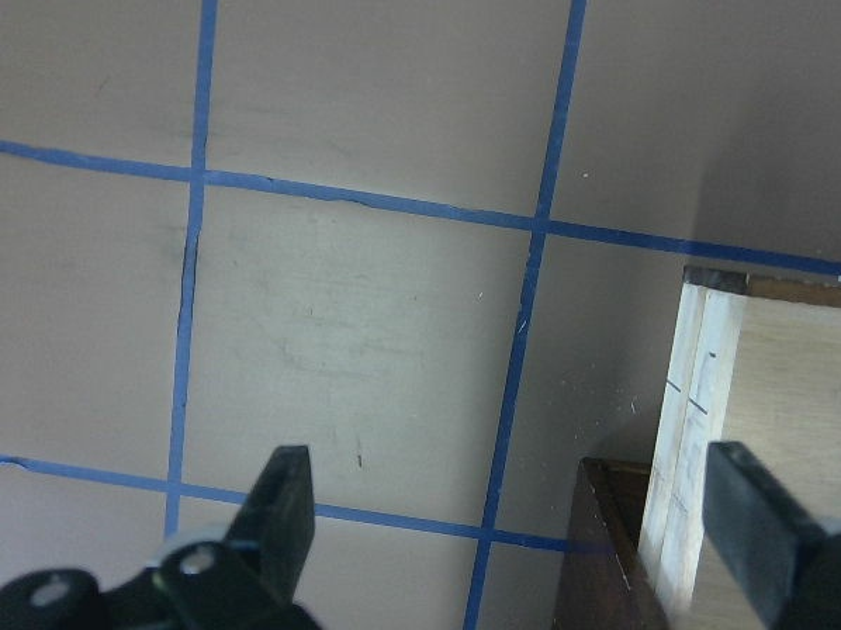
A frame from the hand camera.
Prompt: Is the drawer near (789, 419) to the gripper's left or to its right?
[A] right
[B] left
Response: A

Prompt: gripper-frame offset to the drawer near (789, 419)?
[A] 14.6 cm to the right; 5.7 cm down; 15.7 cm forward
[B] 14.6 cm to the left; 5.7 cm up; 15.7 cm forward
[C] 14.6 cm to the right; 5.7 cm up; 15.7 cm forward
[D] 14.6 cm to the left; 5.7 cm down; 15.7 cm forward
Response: A

